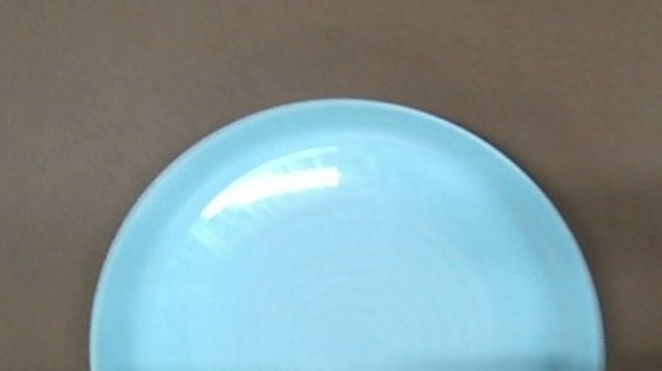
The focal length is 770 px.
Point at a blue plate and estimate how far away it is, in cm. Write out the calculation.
Position in the image: (341, 282)
Endpoints: (95, 309), (593, 285)
Apparent span = √((593 − 95)² + (309 − 285)²) = 499 px
True span ≈ 18.1 cm
Depth = focal length × true span / apparent span = 770 × 18.1 / 499 = 27.9 cm
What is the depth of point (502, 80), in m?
0.29
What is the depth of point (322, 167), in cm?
28.4
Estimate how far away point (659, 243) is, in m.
0.29
